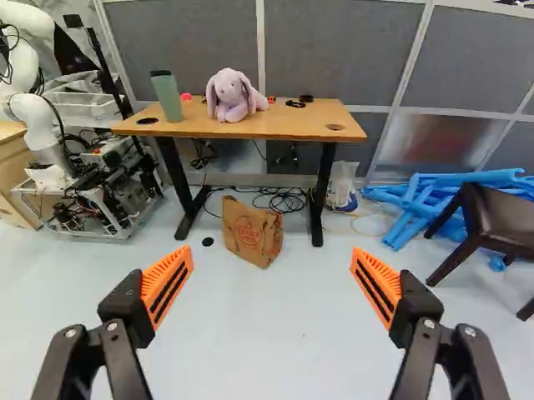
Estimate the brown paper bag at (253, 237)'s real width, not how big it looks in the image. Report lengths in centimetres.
36.4 centimetres or so.

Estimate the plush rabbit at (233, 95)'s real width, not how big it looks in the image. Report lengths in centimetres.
20.4 centimetres or so.

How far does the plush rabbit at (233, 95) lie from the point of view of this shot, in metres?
The depth is 0.807 metres.

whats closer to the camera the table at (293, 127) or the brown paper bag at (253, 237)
Should be the table.

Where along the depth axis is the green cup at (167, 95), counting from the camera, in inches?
That's 30.6 inches.

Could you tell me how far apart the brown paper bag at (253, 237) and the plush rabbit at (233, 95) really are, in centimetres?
Estimated: 68.0 centimetres.

